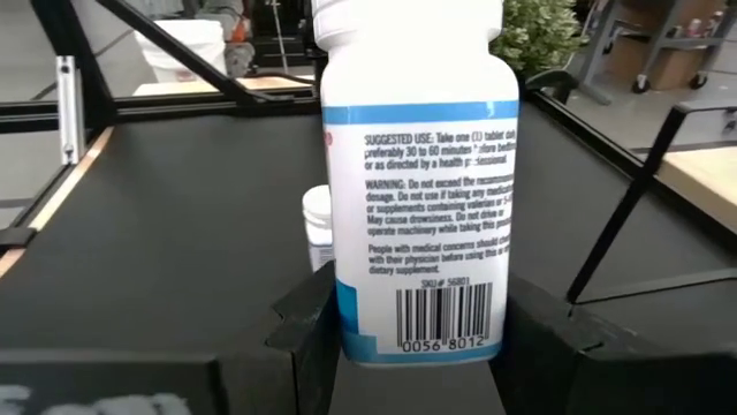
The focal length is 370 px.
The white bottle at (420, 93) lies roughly 58 millimeters from the fingertips.
